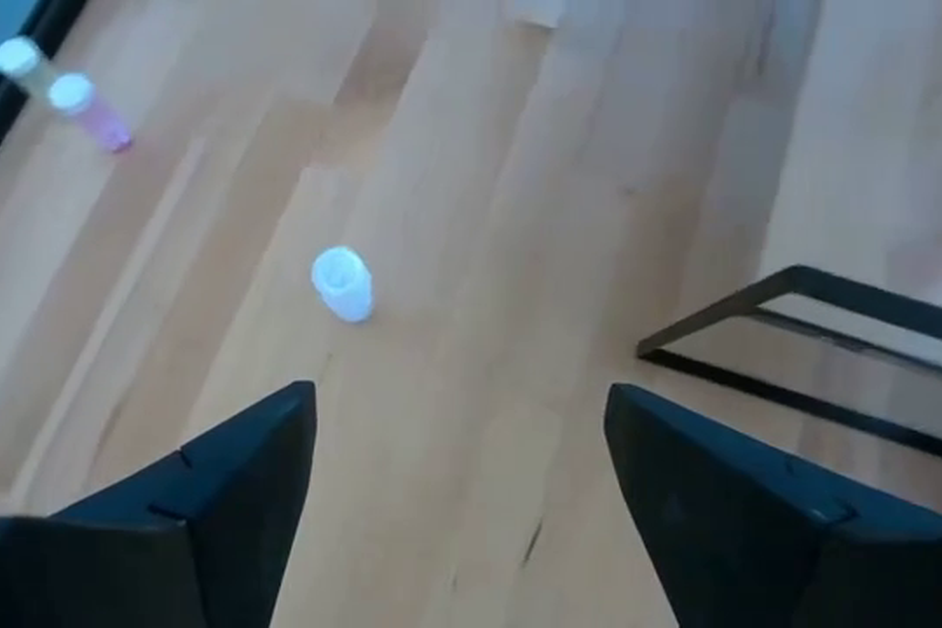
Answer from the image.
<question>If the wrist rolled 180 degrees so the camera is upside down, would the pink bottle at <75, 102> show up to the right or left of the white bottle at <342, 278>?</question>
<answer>right</answer>
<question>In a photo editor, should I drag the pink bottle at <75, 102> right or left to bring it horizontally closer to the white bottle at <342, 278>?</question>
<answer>right</answer>
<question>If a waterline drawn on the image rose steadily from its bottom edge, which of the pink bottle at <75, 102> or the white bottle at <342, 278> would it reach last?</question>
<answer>the pink bottle</answer>
